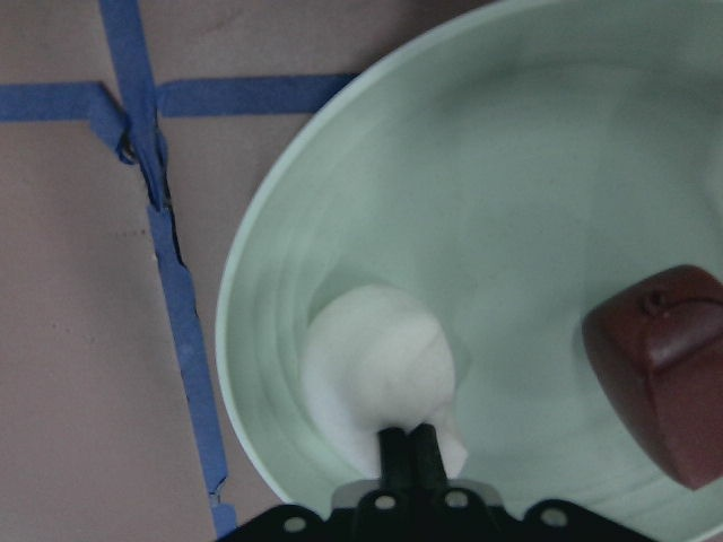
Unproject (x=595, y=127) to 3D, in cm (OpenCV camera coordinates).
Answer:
(6.3, -4.0, 14.2)

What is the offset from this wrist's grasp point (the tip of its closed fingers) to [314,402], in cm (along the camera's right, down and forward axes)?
(-2.8, -1.8, 0.1)

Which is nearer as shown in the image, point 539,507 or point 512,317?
point 539,507

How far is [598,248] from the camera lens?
160 mm

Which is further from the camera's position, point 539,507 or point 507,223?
point 507,223

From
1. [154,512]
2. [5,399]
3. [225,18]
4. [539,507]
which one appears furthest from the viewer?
[154,512]

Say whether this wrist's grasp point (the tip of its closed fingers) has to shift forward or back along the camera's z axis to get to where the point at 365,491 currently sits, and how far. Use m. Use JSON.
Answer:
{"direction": "back", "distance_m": 0.034}

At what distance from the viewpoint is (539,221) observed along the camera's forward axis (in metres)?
0.156

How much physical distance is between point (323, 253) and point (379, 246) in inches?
0.66

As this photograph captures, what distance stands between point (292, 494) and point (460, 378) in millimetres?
68

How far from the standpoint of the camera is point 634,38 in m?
0.122

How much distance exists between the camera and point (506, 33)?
0.375ft

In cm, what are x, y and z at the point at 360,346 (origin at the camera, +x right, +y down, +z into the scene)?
(-0.1, 2.2, 15.6)

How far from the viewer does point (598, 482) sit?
20.0cm

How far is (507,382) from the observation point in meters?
0.183

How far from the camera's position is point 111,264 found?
6.46 inches

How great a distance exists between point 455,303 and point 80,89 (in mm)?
124

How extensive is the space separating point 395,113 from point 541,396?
4.52 inches

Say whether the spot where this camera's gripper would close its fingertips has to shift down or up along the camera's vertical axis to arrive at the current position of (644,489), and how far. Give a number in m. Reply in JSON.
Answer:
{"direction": "down", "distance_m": 0.024}

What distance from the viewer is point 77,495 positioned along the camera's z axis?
0.210 meters

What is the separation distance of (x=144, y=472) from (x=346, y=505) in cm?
11.9

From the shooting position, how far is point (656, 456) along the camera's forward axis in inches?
5.90

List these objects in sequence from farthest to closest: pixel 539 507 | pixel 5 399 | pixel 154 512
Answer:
pixel 154 512, pixel 5 399, pixel 539 507

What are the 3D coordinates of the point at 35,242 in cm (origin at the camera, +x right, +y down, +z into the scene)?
(-10.1, -0.9, 16.0)

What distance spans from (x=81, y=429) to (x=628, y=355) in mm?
187

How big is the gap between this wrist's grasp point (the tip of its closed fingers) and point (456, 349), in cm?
4.0

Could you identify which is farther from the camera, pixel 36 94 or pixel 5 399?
pixel 5 399
